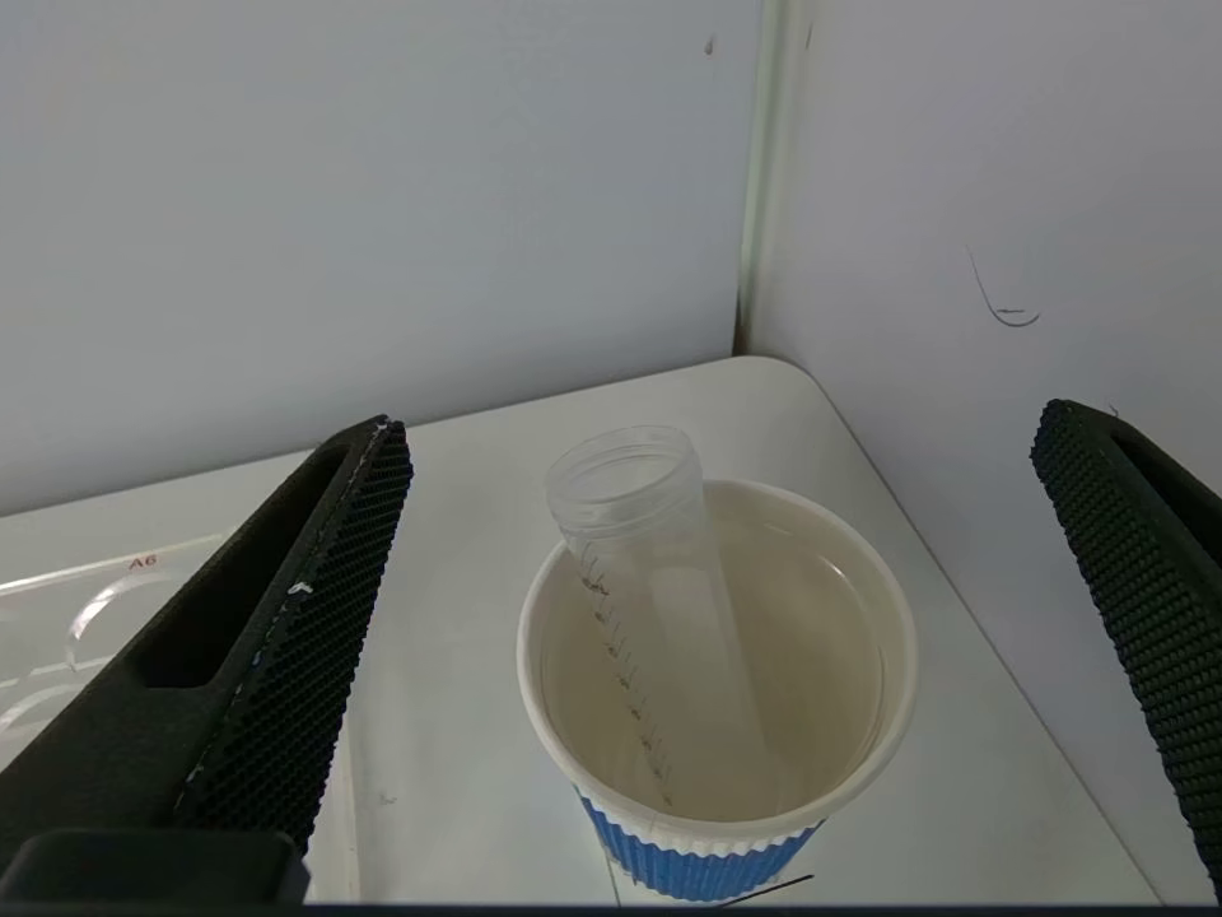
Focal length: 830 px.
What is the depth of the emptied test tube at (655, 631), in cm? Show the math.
Real size ≈ 2.7 cm
Edges: (603, 645), (732, 613)
Apparent size = √((732 - 603)² + (645 - 613)²) = 133 px
Distance = focal length × real size / apparent size = 830 × 2.7 / 133 = 16.8 cm
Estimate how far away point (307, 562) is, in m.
0.096
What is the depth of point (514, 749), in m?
0.241
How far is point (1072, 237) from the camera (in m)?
0.185
